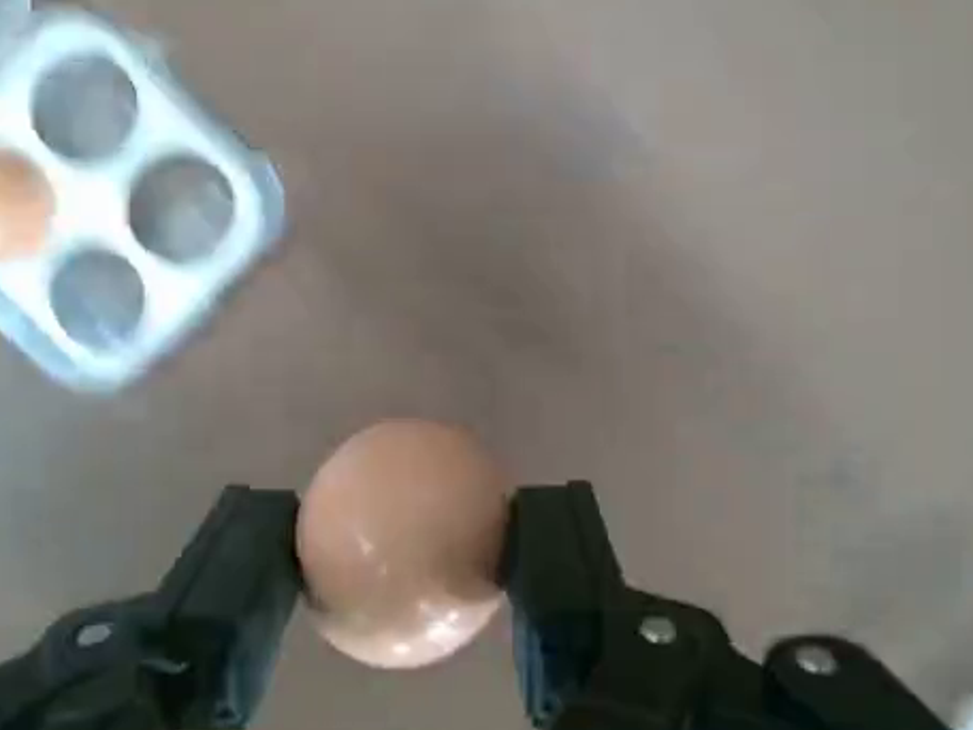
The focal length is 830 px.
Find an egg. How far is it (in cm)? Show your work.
Pixel: (404, 506)
Opposite edges: (392, 667), (408, 420)
Size in pixels = √((408 − 392)² + (667 − 420)²) = 248 px
True size ≈ 3.9 cm
Depth = focal length × true size / size in pixels = 830 × 3.9 / 248 = 13.1 cm
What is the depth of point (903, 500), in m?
0.299
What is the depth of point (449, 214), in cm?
29.8
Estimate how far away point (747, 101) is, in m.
0.280
